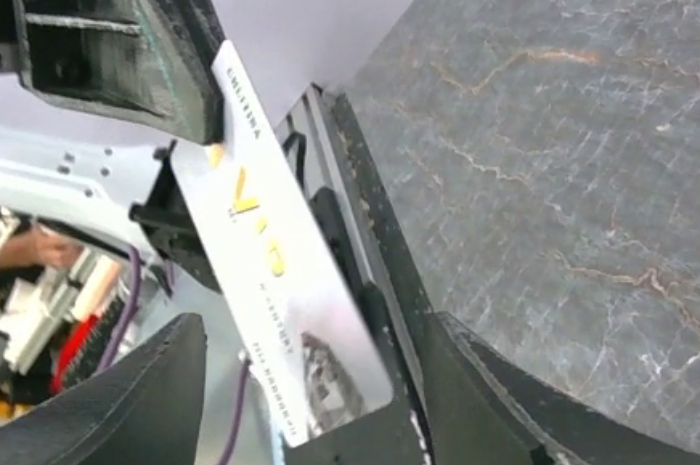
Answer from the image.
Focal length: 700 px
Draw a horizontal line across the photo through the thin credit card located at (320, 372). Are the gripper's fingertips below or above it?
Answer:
Above.
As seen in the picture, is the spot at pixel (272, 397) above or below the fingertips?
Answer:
Below.
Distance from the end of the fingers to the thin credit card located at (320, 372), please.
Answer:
1.0 centimetres.
